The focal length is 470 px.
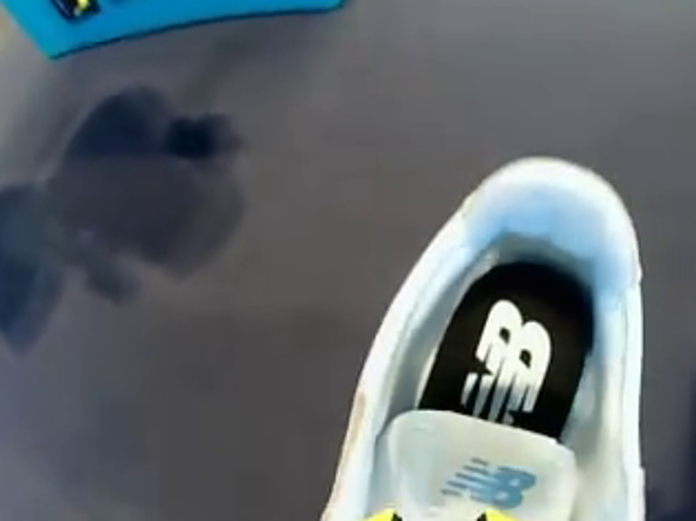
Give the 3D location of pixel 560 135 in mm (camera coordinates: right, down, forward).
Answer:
(121, -79, 251)

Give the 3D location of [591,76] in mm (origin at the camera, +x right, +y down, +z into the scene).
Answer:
(153, -131, 265)

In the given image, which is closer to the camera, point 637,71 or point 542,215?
point 542,215

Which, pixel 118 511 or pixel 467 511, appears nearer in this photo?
pixel 467 511

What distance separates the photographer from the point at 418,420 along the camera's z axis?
12.3 cm

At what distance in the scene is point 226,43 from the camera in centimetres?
34.6

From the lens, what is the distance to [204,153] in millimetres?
301

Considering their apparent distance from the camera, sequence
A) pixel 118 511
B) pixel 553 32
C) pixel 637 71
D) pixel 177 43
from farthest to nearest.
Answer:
1. pixel 177 43
2. pixel 553 32
3. pixel 637 71
4. pixel 118 511

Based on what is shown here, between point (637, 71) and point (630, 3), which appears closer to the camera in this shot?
point (637, 71)

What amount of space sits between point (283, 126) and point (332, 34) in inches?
3.60

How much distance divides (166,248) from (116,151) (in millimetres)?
117

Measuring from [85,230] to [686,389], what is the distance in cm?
39.5

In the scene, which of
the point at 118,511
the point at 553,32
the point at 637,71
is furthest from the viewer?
the point at 553,32

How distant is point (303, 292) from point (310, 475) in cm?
9.4

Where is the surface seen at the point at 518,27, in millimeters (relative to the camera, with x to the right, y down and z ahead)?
(112, -174, 292)

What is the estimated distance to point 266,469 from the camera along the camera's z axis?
0.707ft

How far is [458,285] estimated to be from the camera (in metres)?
0.15

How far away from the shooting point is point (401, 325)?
0.14 m

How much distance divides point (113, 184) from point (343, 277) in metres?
0.20

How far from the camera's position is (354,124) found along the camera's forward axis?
0.28 m

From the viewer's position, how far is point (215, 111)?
31.4 cm

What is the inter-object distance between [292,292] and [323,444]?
8.1 cm

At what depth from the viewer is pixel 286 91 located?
30.6cm
